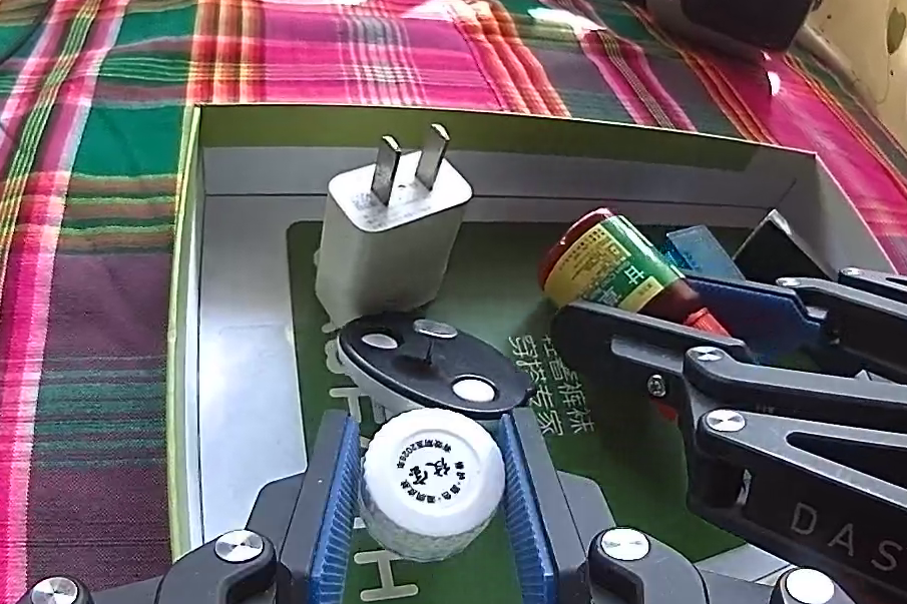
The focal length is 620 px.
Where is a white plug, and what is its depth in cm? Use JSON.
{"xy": [394, 217], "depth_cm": 13.8}
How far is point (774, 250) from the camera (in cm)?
19.3
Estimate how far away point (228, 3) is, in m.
0.258
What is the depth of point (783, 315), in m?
0.144
